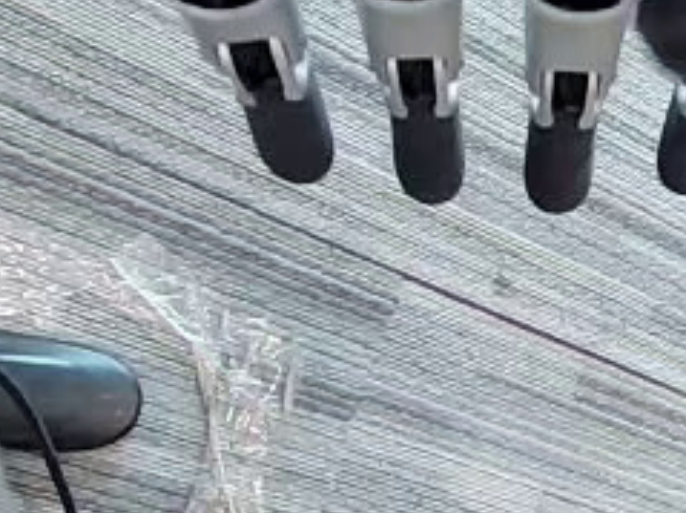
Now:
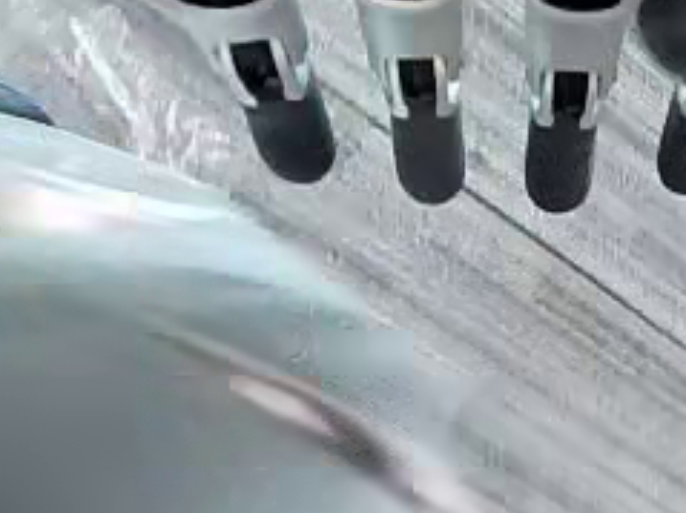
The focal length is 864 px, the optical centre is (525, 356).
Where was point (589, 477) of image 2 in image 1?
out of view
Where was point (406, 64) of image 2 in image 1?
on the gripper
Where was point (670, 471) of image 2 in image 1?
out of view
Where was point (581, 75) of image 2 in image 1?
on the gripper
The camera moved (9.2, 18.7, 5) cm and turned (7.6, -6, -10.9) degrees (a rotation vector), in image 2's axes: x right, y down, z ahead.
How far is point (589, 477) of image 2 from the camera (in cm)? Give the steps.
Match in image 1: out of view, so can't triangulate
Estimated depth ≈ 63.5 cm
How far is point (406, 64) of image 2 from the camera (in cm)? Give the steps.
Match in image 1: it moves with the camera, so can't triangulate
Estimated depth ≈ 15.5 cm
